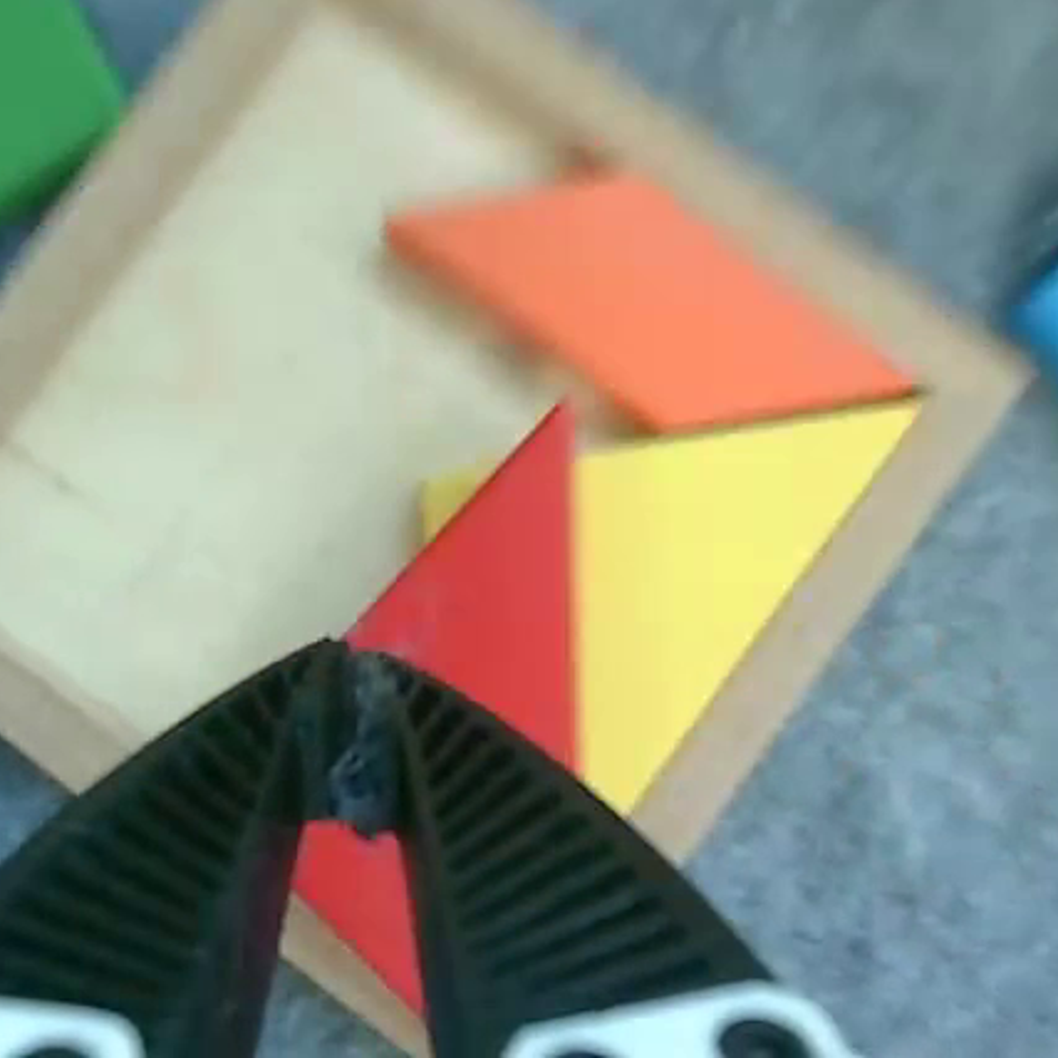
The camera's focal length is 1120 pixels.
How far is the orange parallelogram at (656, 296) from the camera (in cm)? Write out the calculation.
True span: about 3.3 cm
Edges: (592, 388), (707, 224)
Span in the image = sqrt((707 - 592)^2 + (388 - 224)^2) = 200 px
Depth = focal length * true span / span in the image = 1120 * 3.3 / 200 = 18.5 cm
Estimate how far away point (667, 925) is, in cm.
8.5
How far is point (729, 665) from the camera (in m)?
0.17
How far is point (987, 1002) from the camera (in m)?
0.17
